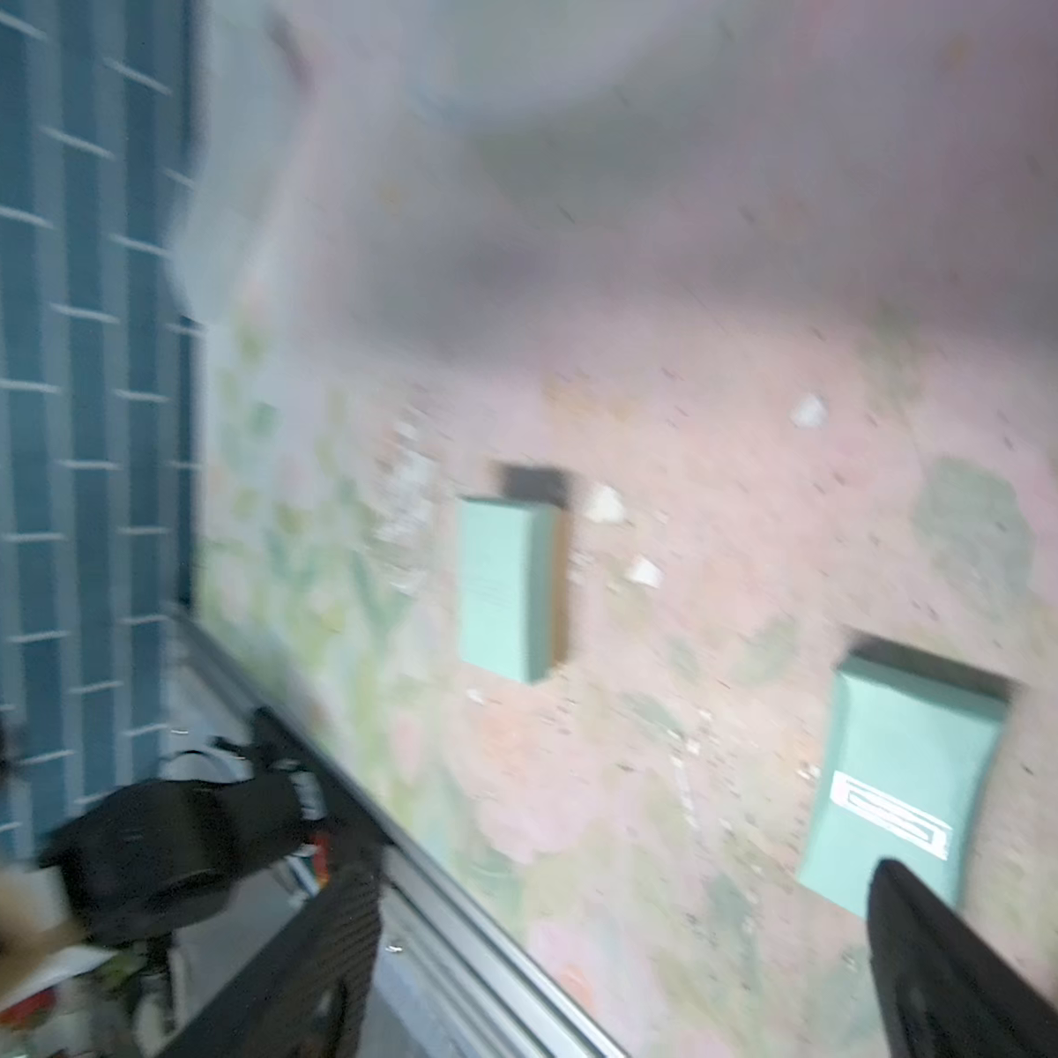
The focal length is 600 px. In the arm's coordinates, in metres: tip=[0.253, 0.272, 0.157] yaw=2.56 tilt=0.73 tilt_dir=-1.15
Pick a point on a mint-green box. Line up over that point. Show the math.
Mint-green box: pixel (910, 743)
Spot straight below the gripper: (850, 675)
Offset right in the image ≈ 0.020 m
Offset up in the image ≈ -0.017 m
Image right, in the arm's axes = (cos(yaw), sin(yaw)) = (cos(2.56), sin(2.56)) = (-0.836, 0.549)
Image up, in the arm's axes = (-sin(yaw), cos(yaw)) = (-0.549, -0.836)
Move = offset right * image right + offset up * image up = 0.020 * (-0.836, 0.549) + (-0.017) * (-0.549, -0.836) = (-0.007, 0.025) m
Goal = tip + move = (0.253, 0.272) + (-0.007, 0.025) = (0.246, 0.297) m
Distance to move = sqrt((-0.007)^2 + 0.025^2) = 0.026 m
Lined up before the move (within 0.02 m)? 0.026 >= 0.02, so no
